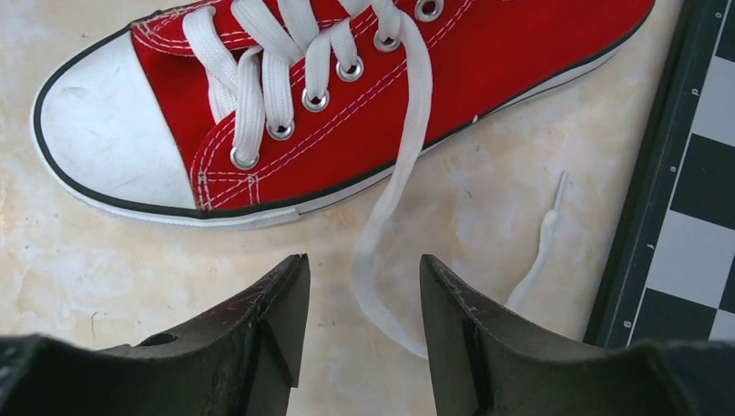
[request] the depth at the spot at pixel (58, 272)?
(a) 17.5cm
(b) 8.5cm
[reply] (a) 17.5cm
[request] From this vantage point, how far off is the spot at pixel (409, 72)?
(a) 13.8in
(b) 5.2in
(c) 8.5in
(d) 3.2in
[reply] (b) 5.2in
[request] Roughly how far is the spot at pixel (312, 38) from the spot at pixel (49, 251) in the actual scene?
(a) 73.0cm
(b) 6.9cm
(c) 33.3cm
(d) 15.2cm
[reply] (d) 15.2cm
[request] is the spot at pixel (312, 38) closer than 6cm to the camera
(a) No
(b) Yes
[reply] (a) No
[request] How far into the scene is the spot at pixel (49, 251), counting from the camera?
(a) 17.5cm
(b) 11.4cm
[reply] (a) 17.5cm
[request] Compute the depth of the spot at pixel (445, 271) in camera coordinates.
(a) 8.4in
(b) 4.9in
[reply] (b) 4.9in
